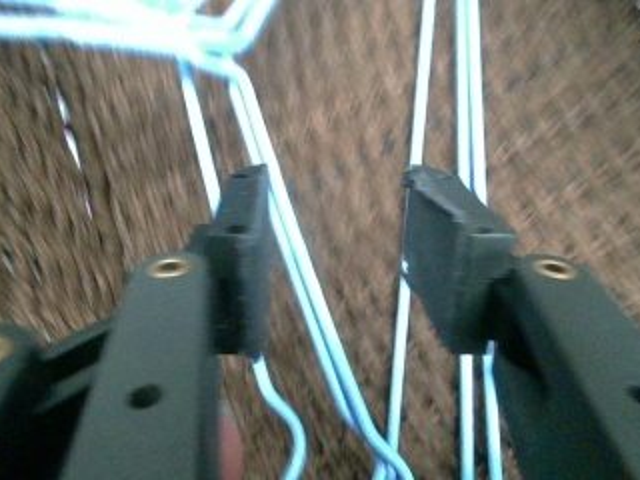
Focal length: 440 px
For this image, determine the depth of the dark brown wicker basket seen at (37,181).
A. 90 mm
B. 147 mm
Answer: B.
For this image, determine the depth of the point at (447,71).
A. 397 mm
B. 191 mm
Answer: B.
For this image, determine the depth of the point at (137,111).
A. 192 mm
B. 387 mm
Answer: A.
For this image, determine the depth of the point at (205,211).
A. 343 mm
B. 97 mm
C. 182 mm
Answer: C.
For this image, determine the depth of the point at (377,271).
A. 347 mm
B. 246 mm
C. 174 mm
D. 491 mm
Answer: C.
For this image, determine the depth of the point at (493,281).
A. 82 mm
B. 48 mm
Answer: A.
